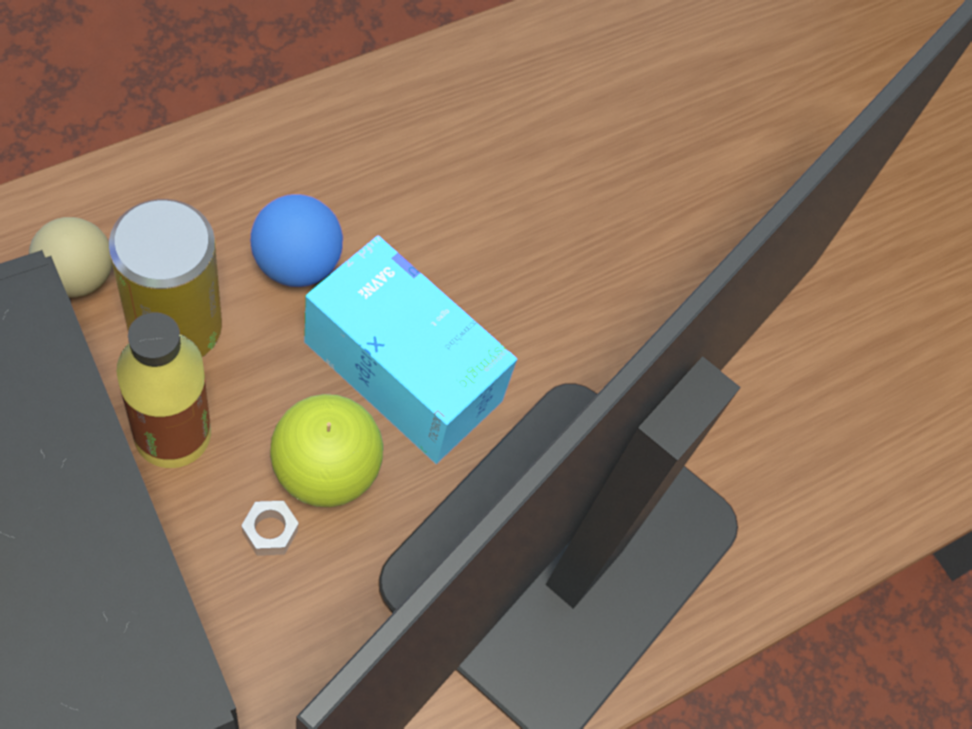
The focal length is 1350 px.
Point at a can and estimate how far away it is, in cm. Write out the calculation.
Pixel: (168, 268)
Edge pixels: (117, 283), (217, 275)
Apparent span = √((217 - 117)² + (283 - 275)²) = 100 px
Physical span ≈ 6.3 cm
Distance = focal length × physical span / apparent span = 1350 × 6.3 / 100 = 85.0 cm
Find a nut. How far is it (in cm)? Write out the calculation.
Pixel: (270, 512)
Edge pixels: (242, 528), (297, 528)
Apparent span = 297 - 242 = 55 px
Physical span ≈ 3.6 cm
Distance = focal length × physical span / apparent span = 1350 × 3.6 / 55 = 88.4 cm
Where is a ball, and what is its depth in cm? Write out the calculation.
Pixel: (296, 240)
Edge pixels: (251, 240), (342, 240)
Apparent span = 342 - 251 = 91 px
Physical span ≈ 6.4 cm
Distance = focal length × physical span / apparent span = 1350 × 6.4 / 91 = 94.9 cm
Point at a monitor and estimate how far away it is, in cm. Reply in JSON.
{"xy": [607, 482], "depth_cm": 73.8}
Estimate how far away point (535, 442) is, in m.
0.956
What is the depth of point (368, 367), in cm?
91.8
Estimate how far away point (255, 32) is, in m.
1.850
